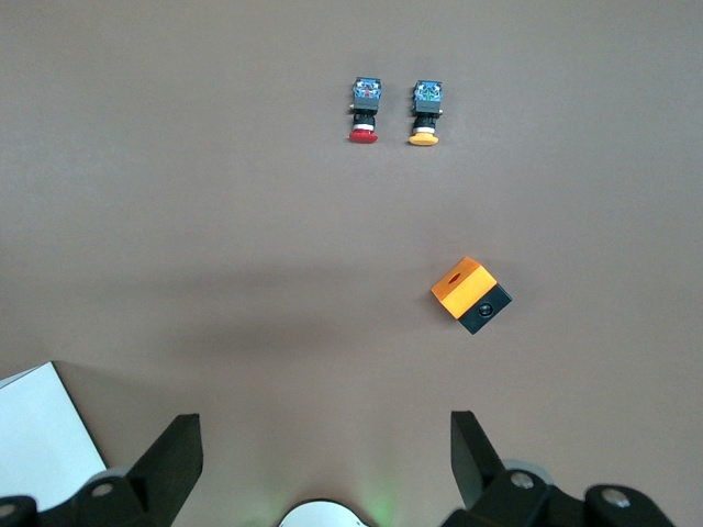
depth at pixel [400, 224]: 61cm
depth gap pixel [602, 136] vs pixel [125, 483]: 48cm
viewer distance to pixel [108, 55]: 57cm
